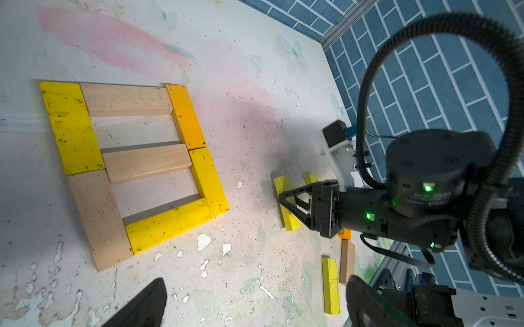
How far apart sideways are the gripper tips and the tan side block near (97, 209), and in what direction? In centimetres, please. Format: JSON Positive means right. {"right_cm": -15.2}
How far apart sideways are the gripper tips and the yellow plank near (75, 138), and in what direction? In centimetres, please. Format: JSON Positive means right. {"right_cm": -17.7}
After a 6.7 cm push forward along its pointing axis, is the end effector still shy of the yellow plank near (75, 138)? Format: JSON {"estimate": true}
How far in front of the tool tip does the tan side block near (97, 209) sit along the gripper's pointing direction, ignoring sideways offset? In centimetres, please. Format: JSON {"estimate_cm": 8.1}
